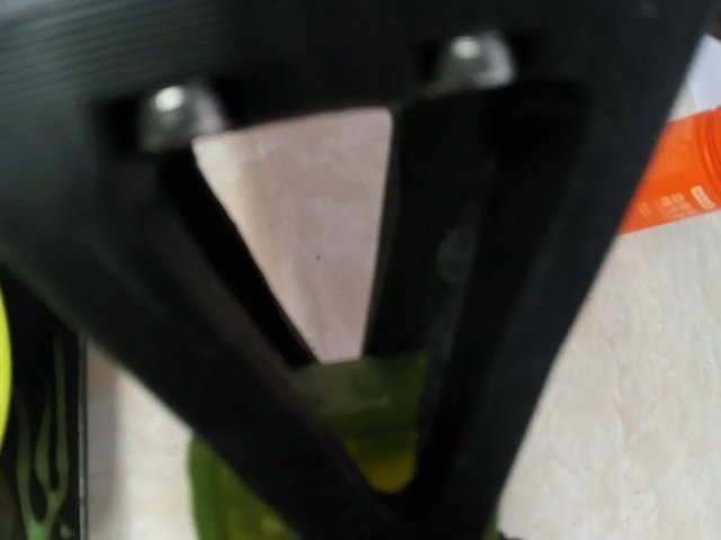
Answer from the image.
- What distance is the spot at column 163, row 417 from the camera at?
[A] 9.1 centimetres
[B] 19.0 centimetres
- B
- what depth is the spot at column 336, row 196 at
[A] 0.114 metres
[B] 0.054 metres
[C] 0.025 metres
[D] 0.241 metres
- D
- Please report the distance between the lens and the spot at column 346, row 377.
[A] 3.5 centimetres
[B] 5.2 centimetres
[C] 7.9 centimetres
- C
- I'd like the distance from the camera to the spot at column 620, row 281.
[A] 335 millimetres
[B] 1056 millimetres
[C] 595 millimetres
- A
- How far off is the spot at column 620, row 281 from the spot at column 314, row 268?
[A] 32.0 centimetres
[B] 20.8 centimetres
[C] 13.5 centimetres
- B
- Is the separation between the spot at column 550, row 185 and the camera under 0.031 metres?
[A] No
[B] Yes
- A
